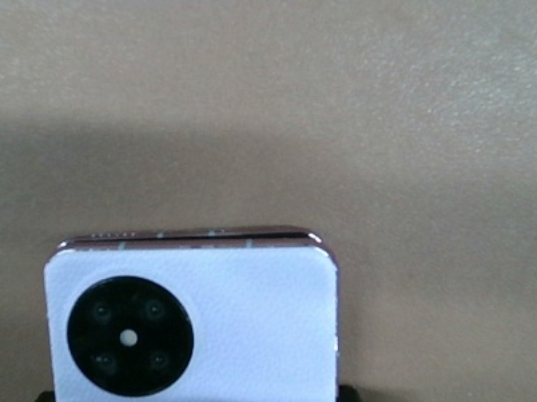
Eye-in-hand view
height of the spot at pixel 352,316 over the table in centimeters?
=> 0.0cm
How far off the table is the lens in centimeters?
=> 13.6cm
